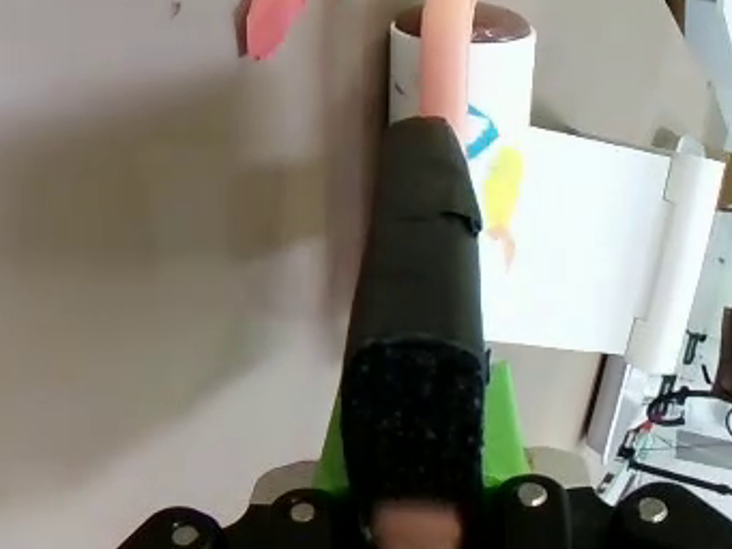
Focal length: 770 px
range to pixel (x=694, y=206) (mm) = 340
proximity winner pixel (x=267, y=37) vs pixel (x=499, y=54) = pixel (x=267, y=37)
Distance (pixel (x=533, y=490), pixel (x=599, y=284)) (mm) = 267
pixel (x=267, y=37) to pixel (x=499, y=54) dist (mm) = 76
distant one of pixel (x=625, y=26), pixel (x=599, y=284) = pixel (x=625, y=26)
pixel (x=533, y=490) vs pixel (x=537, y=434) nearer = pixel (x=533, y=490)
pixel (x=625, y=26) to pixel (x=694, y=206) straight line (mm) = 212
